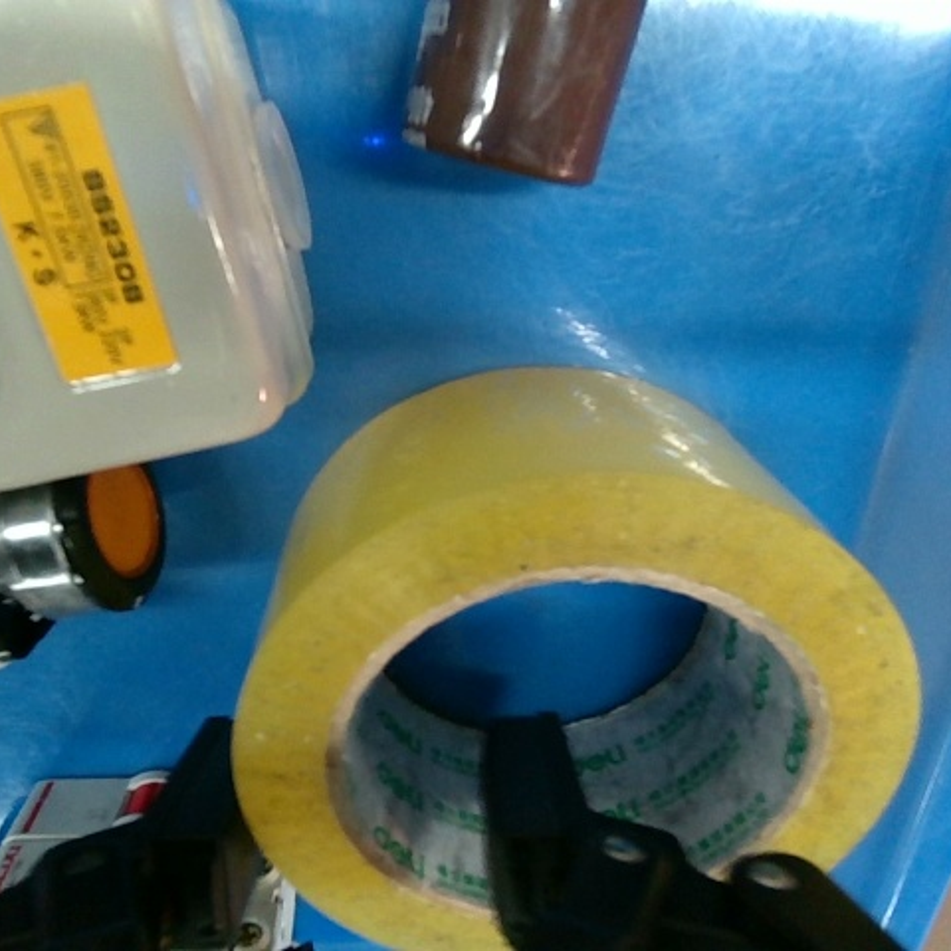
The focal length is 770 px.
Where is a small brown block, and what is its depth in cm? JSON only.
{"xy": [512, 90], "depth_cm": 10.2}
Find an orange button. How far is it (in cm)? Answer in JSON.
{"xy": [123, 522], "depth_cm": 13.5}
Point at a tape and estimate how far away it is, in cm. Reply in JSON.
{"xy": [583, 595], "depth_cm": 16.8}
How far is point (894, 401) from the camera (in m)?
0.15
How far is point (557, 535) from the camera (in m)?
0.10
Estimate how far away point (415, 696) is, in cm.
17.7
